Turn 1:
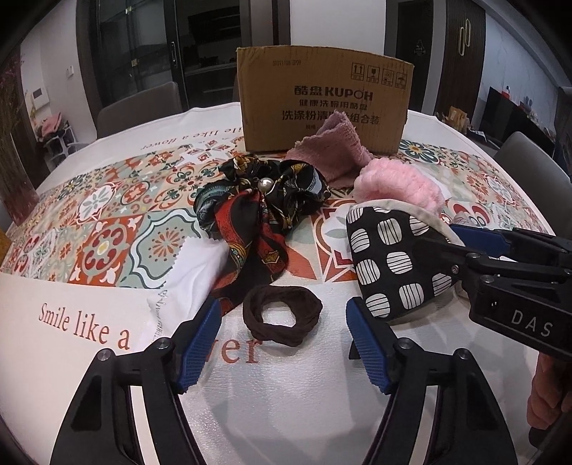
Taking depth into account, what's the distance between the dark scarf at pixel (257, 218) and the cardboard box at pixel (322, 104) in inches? 7.3
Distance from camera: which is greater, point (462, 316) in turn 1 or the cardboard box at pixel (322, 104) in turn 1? cardboard box at pixel (322, 104) in turn 1
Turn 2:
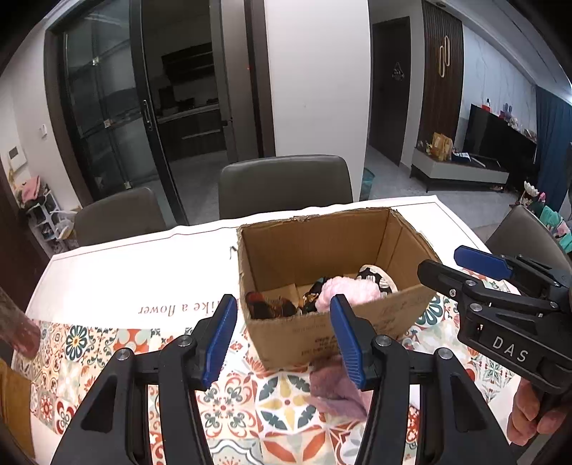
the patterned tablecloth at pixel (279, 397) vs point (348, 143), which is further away point (348, 143)
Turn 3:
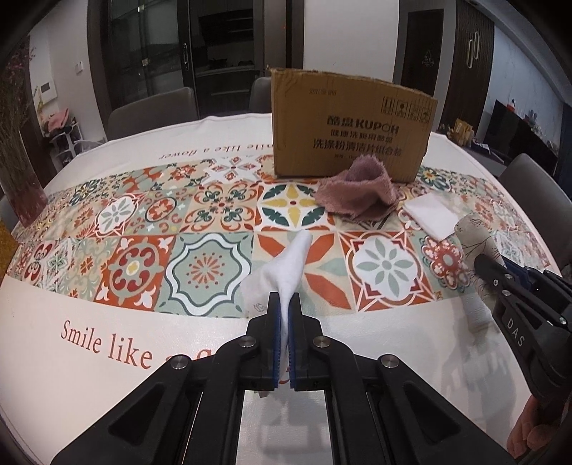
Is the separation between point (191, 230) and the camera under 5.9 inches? no
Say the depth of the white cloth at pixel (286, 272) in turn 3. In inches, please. 4.9
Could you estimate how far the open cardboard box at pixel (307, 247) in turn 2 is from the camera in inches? 12.7
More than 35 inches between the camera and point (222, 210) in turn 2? no
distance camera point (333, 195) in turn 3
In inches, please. 9.4
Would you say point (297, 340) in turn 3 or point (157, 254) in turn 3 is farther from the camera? point (157, 254) in turn 3
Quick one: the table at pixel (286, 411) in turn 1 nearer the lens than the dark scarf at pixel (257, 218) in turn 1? yes
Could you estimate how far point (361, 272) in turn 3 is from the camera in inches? 7.9
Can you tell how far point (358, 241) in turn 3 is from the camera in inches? 8.9
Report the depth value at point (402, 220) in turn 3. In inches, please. 9.9
